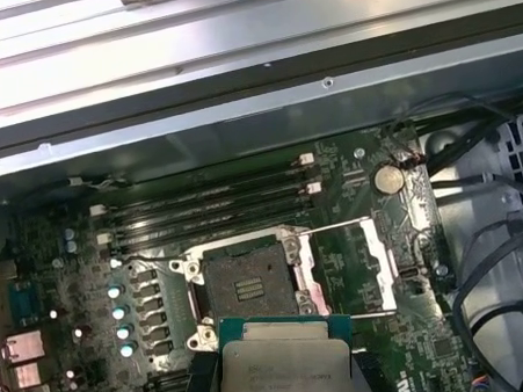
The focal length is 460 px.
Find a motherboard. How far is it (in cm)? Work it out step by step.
Position in the image: (325, 226)
Edges: (42, 342), (451, 266)
Apparent size = sqrt((451 - 42)^2 + (342 - 266)^2) = 416 px
Physical size ≈ 28.2 cm
Depth = focal length * physical size / apparent size = 460 * 28.2 / 416 = 31.2 cm
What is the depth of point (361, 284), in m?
0.323
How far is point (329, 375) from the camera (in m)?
0.154
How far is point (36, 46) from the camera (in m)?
0.362
